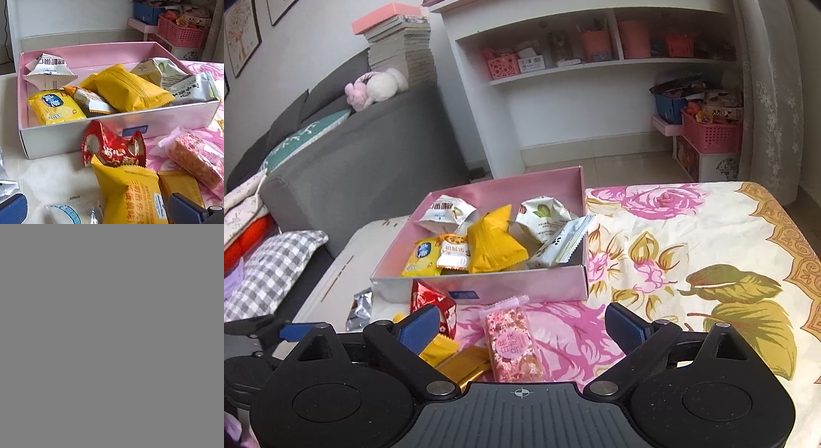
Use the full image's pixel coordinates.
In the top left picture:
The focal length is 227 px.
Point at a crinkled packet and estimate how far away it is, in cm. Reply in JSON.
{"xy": [114, 147], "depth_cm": 23.0}
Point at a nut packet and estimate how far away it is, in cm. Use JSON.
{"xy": [51, 72], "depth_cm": 31.8}
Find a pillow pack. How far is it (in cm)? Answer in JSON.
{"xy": [131, 88], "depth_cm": 27.8}
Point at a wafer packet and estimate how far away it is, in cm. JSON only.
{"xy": [55, 108], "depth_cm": 27.4}
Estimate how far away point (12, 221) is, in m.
0.11
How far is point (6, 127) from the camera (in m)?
0.28
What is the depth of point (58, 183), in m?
0.23
